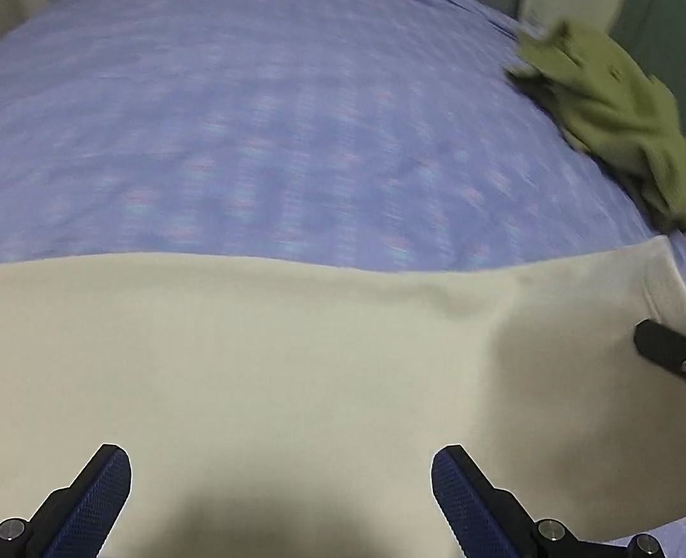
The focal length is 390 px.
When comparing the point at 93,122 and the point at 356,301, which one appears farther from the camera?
the point at 93,122

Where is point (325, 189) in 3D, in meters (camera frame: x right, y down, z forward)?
(-0.015, -0.089, 0.381)

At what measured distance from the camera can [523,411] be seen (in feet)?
0.971

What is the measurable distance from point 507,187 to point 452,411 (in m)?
0.298

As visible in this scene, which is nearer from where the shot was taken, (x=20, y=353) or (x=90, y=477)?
(x=90, y=477)

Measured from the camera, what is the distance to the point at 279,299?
0.301 meters

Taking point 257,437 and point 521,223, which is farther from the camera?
point 521,223

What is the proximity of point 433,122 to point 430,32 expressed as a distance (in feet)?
1.451

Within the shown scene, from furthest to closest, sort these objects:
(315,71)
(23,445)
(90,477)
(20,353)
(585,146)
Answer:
(585,146)
(315,71)
(20,353)
(23,445)
(90,477)

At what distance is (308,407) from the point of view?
0.262 meters

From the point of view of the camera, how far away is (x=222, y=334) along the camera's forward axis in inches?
10.88

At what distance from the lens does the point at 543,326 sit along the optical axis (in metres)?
0.346

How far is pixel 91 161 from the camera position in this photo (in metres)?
0.356

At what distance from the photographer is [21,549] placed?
0.142ft

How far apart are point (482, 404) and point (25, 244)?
444mm

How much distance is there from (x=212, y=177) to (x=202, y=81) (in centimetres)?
20.3

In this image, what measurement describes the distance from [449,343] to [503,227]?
0.566ft

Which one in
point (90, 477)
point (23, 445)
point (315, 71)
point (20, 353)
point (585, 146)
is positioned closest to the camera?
point (90, 477)

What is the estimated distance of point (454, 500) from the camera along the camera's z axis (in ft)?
0.303

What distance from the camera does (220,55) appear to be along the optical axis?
1.658 ft

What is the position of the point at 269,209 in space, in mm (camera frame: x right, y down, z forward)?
(-66, -66, 355)

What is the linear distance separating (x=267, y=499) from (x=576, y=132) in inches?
28.56

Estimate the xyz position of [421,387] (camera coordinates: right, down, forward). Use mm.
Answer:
(62, 81, 289)
